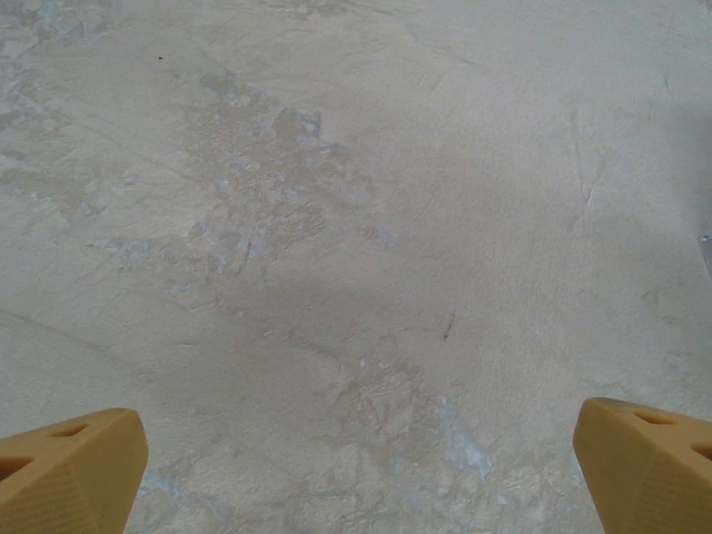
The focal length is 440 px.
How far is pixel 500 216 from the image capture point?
0.23m

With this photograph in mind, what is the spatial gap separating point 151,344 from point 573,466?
18.8 cm

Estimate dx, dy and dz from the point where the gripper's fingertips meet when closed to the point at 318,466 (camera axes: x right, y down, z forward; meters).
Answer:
(-0.014, 0.048, 0.081)

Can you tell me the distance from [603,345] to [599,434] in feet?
0.45

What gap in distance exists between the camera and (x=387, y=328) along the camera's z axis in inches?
7.81

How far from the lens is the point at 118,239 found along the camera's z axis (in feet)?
0.67

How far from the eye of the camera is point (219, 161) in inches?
8.83

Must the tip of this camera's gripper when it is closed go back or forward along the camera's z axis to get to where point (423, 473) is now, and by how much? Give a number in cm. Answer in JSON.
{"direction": "forward", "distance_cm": 8.3}

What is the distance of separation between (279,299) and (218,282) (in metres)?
0.03

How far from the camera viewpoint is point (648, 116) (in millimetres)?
262

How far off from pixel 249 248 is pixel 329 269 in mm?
40

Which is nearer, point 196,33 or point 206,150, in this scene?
point 206,150

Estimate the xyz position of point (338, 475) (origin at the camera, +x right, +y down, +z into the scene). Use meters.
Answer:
(-0.005, 0.085, 0.174)

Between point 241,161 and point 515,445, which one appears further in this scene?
point 241,161

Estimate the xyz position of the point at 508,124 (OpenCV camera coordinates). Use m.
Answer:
(0.091, -0.081, 0.250)

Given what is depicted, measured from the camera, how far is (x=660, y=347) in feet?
0.68

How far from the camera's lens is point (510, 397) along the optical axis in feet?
0.63

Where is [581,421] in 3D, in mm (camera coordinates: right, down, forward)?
(49, 34, 92)

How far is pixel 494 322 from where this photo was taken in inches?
8.03

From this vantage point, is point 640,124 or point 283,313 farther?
point 640,124

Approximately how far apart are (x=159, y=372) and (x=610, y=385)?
0.20m

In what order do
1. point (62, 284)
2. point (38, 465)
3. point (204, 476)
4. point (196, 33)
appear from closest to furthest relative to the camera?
point (38, 465) < point (204, 476) < point (62, 284) < point (196, 33)

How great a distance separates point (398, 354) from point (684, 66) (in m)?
0.27

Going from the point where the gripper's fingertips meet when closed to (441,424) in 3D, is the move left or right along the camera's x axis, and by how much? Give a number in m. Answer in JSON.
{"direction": "right", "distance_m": 0.037}

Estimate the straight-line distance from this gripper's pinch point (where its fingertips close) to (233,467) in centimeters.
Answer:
10.3

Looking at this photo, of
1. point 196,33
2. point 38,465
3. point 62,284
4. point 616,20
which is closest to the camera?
point 38,465

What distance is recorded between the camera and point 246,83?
245 millimetres
